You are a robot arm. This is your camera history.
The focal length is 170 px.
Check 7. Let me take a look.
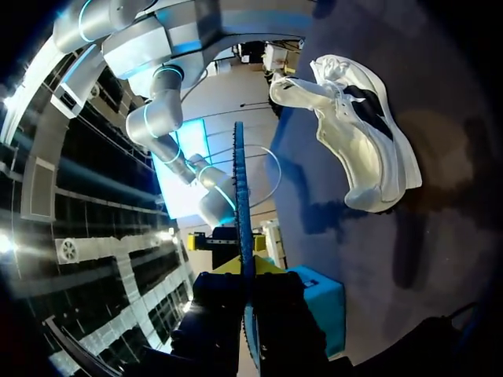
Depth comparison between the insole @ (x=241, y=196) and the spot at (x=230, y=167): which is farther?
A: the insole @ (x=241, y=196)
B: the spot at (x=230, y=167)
B
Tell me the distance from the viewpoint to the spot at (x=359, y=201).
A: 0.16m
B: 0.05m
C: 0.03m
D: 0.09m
A
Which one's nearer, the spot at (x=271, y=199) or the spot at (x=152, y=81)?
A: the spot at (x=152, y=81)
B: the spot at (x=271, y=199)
A
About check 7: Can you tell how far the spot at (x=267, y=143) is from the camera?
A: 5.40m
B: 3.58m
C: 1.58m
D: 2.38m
D
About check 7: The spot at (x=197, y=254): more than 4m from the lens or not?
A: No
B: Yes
A
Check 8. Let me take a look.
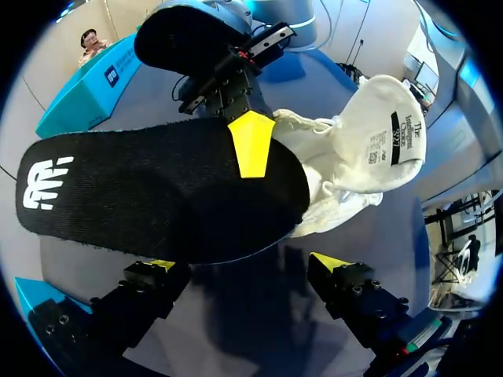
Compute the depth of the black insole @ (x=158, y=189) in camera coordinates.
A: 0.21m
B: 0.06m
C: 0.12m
B
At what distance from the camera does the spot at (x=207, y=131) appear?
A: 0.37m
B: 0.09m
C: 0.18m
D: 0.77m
B
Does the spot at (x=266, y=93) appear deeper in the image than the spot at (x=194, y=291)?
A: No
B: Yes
B
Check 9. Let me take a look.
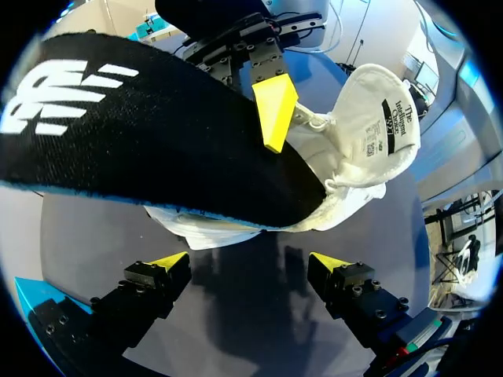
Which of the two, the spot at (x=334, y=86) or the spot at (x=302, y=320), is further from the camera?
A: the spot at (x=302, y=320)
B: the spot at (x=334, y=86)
B
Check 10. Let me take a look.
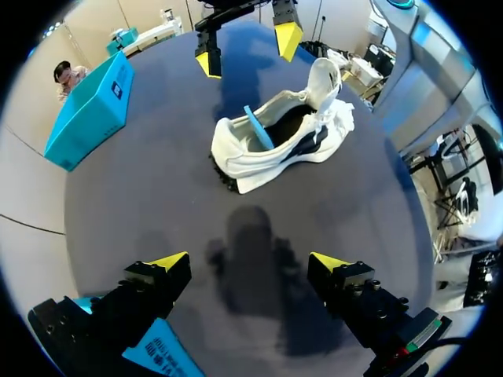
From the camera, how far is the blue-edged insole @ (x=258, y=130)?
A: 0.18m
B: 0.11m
A
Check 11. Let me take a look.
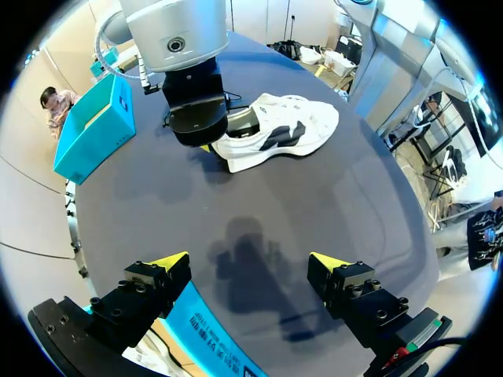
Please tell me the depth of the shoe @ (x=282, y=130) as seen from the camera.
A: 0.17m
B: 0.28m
B
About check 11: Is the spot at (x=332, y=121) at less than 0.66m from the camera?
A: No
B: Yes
B
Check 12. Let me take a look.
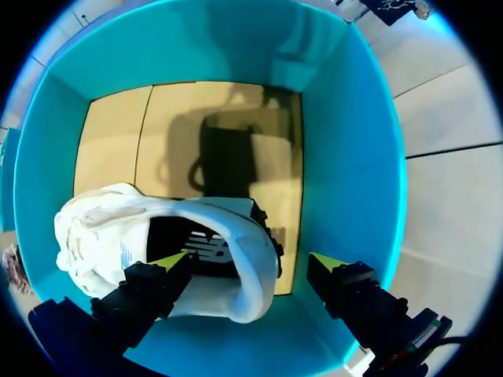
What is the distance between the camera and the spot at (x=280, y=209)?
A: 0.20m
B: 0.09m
A
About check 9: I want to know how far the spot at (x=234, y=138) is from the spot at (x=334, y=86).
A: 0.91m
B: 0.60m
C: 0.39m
C
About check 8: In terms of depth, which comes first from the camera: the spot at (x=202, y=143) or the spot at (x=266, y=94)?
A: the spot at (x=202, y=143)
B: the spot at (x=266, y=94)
A
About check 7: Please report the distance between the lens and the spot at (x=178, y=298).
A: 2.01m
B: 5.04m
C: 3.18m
B
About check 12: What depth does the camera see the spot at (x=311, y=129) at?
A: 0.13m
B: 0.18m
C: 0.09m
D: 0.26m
B
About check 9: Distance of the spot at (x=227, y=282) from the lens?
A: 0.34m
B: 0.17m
B
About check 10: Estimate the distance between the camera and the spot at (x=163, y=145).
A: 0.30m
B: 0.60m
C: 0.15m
A
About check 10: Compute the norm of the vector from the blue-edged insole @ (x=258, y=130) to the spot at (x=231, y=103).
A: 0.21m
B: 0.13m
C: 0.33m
A
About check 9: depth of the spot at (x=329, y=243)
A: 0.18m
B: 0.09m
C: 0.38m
A
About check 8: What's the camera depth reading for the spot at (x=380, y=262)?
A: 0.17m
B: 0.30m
A
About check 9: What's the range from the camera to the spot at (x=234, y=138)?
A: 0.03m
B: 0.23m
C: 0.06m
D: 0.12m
C
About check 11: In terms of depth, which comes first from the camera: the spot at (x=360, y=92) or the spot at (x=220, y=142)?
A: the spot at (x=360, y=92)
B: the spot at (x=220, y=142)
B
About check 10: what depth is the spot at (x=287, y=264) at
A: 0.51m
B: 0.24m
B
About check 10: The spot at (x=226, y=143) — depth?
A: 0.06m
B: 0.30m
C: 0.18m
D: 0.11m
C
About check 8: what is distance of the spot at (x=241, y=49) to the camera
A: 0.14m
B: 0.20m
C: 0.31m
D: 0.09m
D
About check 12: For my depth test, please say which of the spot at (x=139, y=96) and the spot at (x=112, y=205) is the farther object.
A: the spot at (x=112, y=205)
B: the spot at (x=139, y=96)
B
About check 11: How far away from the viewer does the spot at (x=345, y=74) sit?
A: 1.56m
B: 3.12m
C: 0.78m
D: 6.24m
A
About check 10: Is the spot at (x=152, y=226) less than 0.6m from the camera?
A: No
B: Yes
B
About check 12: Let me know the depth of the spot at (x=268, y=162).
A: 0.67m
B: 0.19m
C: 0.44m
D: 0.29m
B
